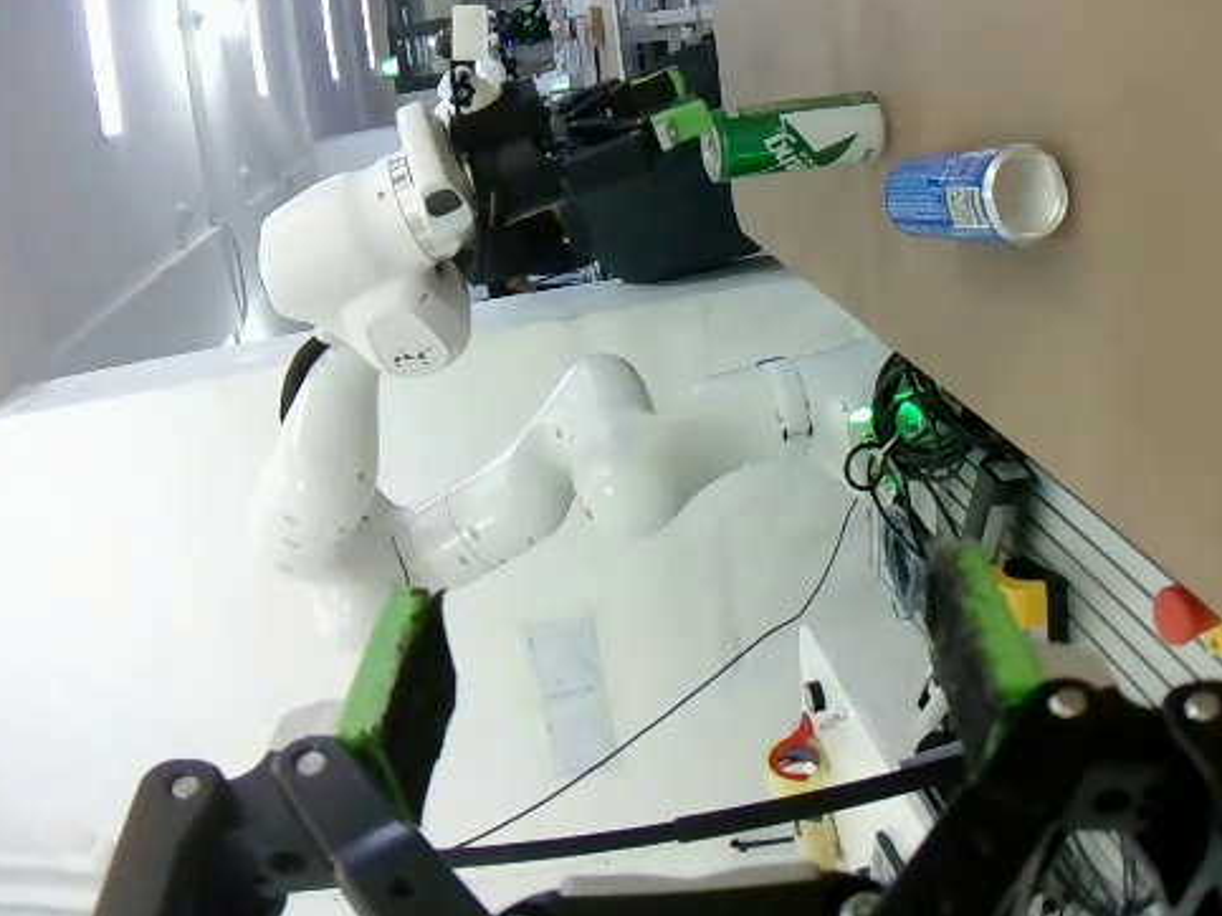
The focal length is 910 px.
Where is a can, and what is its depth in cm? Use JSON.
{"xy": [1005, 193], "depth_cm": 46.3}
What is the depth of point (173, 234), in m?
3.198
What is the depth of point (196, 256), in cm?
342.6
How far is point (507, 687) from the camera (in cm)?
219.6
